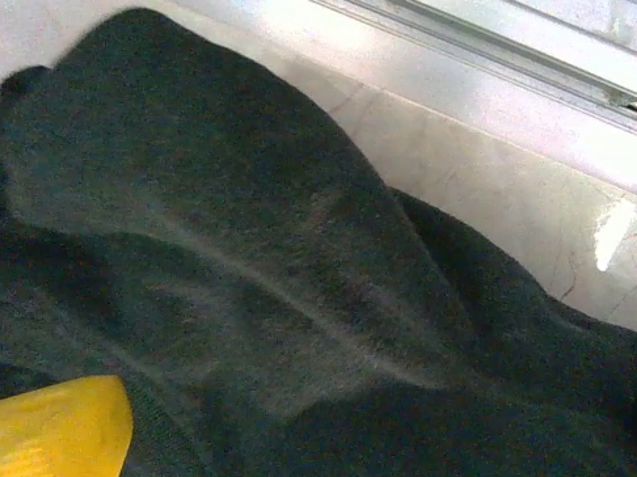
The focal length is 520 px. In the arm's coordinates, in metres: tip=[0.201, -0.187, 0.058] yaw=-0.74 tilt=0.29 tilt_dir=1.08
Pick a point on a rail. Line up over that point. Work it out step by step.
Rail: at (485, 24)
Spot straight below the gripper: (385, 377)
Error right in the picture ≈ 0.024 m
Error up in the picture ≈ 0.073 m
Picture right, in the arm's axes = (cos(yaw), sin(yaw)) = (cos(-0.74), sin(-0.74)) = (0.738, -0.674)
Picture up, in the arm's axes = (-sin(yaw), cos(yaw)) = (0.674, 0.738)
Move = error right × picture right + error up × picture up = 0.024 × (0.738, -0.674) + 0.073 × (0.674, 0.738) = (0.067, 0.038) m
Goal = tip + move = (0.201, -0.187) + (0.067, 0.038) = (0.268, -0.149) m
Distance to move = √(0.067² + 0.038²) = 0.077 m
Lined up before moving (within 0.02 m)? 0.077 ≥ 0.02, so no
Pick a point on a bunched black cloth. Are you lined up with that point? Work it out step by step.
Bunched black cloth: at (262, 273)
Spot straight below the gripper: (385, 377)
Error right in the picture ≈ -0.022 m
Error up in the picture ≈ 0.022 m
Picture right, in the arm's axes = (cos(yaw), sin(yaw)) = (cos(-0.74), sin(-0.74)) = (0.738, -0.674)
Picture up, in the arm's axes = (-sin(yaw), cos(yaw)) = (0.674, 0.738)
Move = error right × picture right + error up × picture up = -0.022 × (0.738, -0.674) + 0.022 × (0.674, 0.738) = (-0.001, 0.031) m
Goal = tip + move = (0.201, -0.187) + (-0.001, 0.031) = (0.200, -0.156) m
Distance to move = √((-0.001)² + 0.031²) = 0.031 m
Lined up (within 0.02 m)? 0.031 ≥ 0.02, so no
